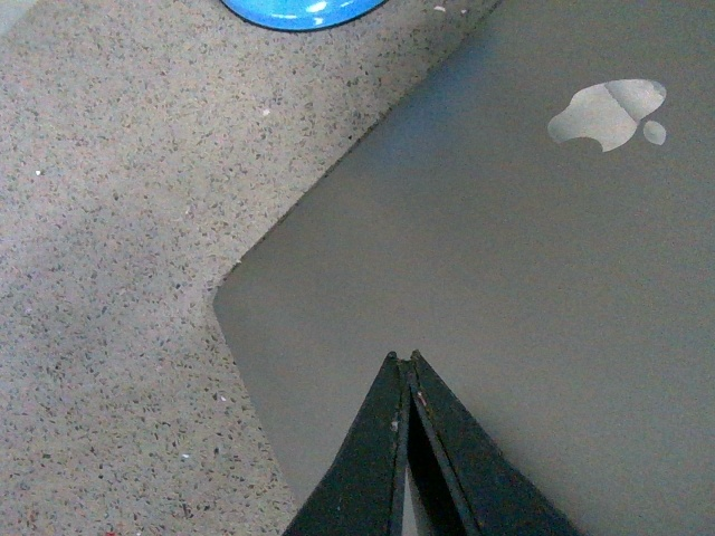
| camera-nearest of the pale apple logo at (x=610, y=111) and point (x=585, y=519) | point (x=585, y=519) |
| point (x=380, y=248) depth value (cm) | 21.0 |
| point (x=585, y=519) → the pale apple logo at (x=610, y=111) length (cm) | 17.3 |
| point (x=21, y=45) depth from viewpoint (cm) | 28.0 |
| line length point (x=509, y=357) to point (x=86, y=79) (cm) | 28.4 |
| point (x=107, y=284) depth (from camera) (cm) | 23.5 |
